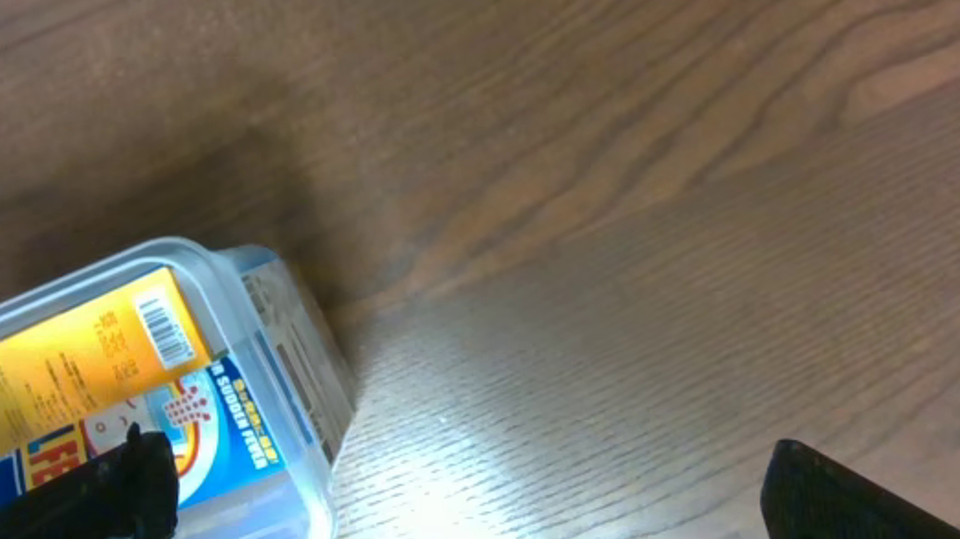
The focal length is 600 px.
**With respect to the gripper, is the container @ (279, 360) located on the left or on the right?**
Left.

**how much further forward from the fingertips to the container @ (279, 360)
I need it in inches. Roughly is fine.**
5 inches.

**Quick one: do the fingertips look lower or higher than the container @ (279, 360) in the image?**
Lower.

